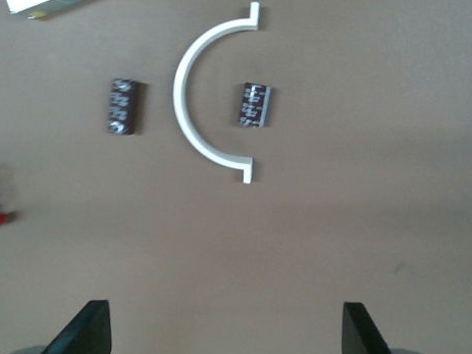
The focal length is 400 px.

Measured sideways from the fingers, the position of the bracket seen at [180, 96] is 6.9 cm to the left.
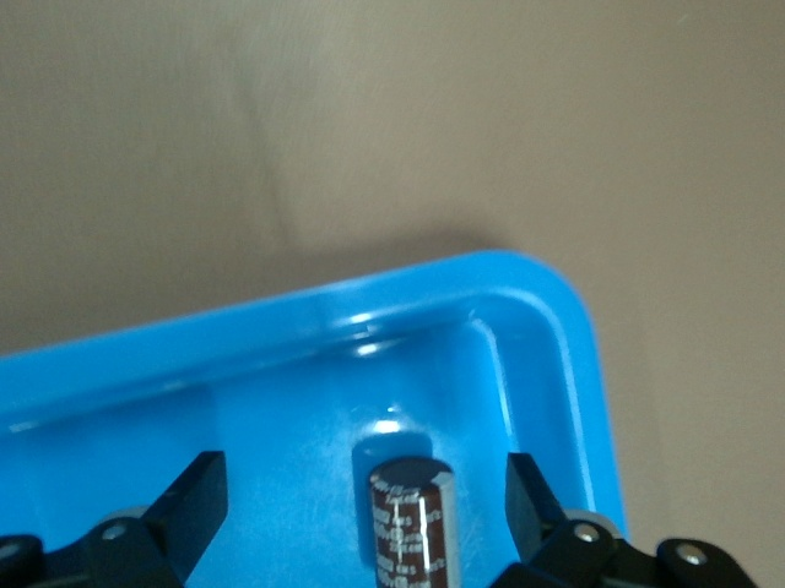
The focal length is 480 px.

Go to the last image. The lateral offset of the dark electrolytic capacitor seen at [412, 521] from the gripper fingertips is 1.5 cm to the right.
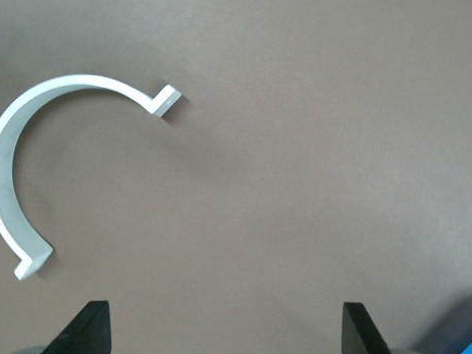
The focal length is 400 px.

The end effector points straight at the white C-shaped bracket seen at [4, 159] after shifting 19.0 cm to the left and 6.0 cm up.
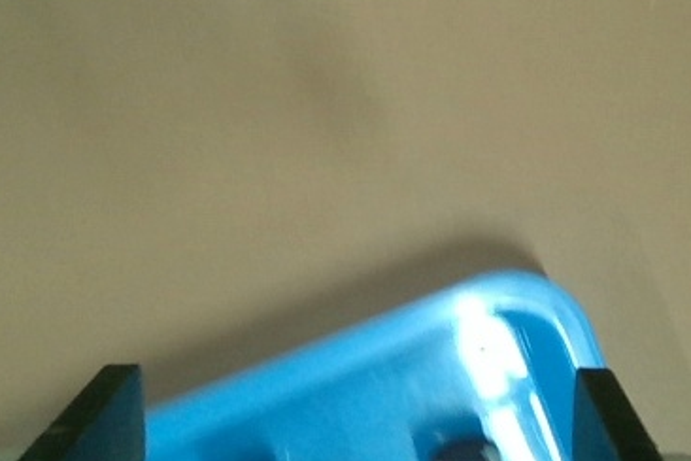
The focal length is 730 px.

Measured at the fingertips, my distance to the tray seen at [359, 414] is 15.5 cm.
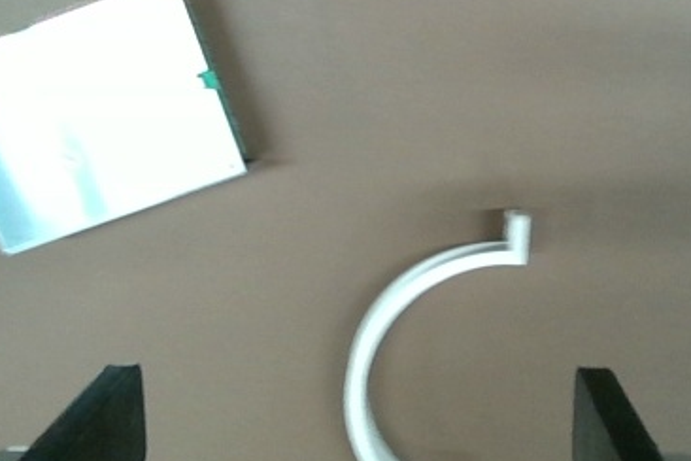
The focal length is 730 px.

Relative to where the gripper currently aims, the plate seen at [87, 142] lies 14.4 cm to the left and 4.0 cm up.
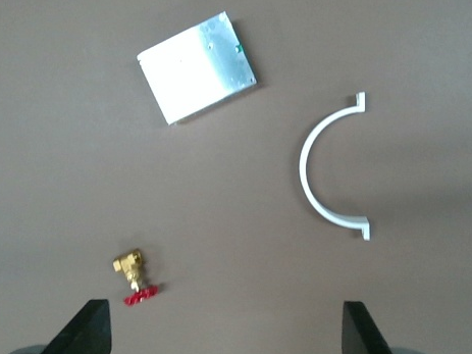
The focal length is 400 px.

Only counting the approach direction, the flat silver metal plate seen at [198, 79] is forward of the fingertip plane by 36.7 cm.
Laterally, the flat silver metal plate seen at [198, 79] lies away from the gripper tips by 5.9 cm to the left.
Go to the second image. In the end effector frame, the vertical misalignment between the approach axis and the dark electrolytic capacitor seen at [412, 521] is 0.6 cm down.
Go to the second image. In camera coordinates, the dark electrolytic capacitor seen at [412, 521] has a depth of 14.8 cm.
